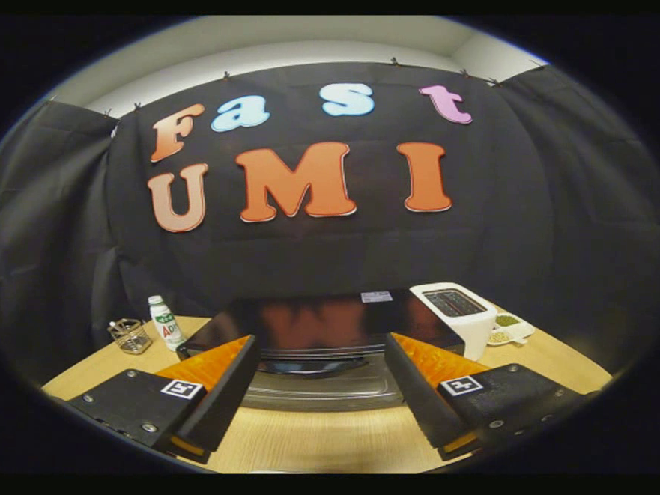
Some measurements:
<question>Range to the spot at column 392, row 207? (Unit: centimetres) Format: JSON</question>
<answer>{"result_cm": 72.1}</answer>
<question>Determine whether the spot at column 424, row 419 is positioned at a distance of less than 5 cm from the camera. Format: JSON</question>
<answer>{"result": false}</answer>
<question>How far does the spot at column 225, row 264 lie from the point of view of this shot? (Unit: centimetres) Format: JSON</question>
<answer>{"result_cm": 78.2}</answer>
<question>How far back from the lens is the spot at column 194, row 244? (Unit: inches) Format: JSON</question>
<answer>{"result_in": 30.4}</answer>
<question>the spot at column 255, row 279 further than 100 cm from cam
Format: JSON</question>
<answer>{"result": false}</answer>
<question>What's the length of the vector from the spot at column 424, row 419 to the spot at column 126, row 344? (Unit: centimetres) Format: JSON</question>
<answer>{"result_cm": 78.0}</answer>
